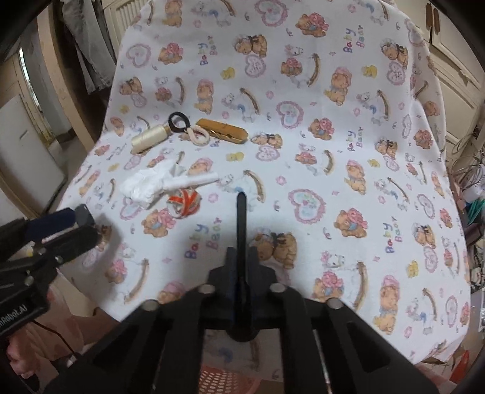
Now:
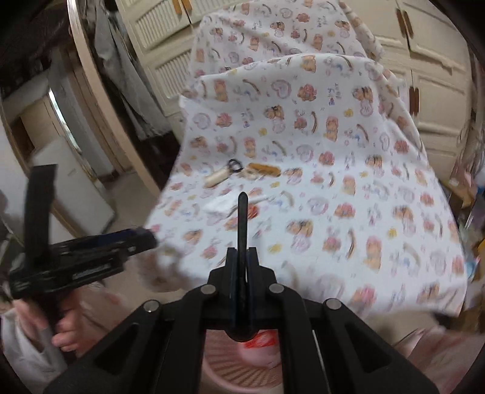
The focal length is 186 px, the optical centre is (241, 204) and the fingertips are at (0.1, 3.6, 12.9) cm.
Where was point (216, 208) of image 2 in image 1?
[135, 189]
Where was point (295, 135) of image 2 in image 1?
[279, 83]
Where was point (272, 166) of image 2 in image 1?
[235, 127]
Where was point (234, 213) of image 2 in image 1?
[160, 202]
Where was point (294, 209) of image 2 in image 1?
[265, 206]
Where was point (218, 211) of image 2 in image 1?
[135, 194]
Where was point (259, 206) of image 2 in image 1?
[203, 194]
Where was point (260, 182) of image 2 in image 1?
[212, 150]
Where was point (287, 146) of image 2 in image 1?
[263, 99]
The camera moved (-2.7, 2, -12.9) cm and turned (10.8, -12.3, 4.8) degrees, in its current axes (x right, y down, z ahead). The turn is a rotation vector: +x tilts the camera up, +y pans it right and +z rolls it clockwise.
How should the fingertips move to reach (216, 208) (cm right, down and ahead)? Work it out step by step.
Match in image 1: (135, 189)
Lens distortion: too large to triangulate
Depth by eye ≈ 30.8 cm
Right of the camera = (x - centre x) · depth / focal length = (216 - 241) · 30.8 / 186 = -4.1 cm
Down from the camera = (y - centre y) · depth / focal length = (208 - 204) · 30.8 / 186 = 0.7 cm
From the fingertips = (right, down, depth) - fingertips = (-4.1, 0.7, 30.8) - (0.1, 3.6, 12.9) = (-4.2, -2.9, 17.9) cm
If I closed now, would that point be between the fingertips? no
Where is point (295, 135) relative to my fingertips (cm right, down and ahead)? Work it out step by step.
Match in image 1: (279, 83)
Lens distortion: too large to triangulate
Depth by eye ≈ 31.5 cm
Right of the camera ≈ 9.9 cm
Down from the camera ≈ -12.8 cm
From the fingertips = (right, down, depth) - fingertips = (9.9, -12.8, 31.5) - (0.1, 3.6, 12.9) = (9.8, -16.4, 18.6) cm
If I closed now, would that point be between the fingertips? no
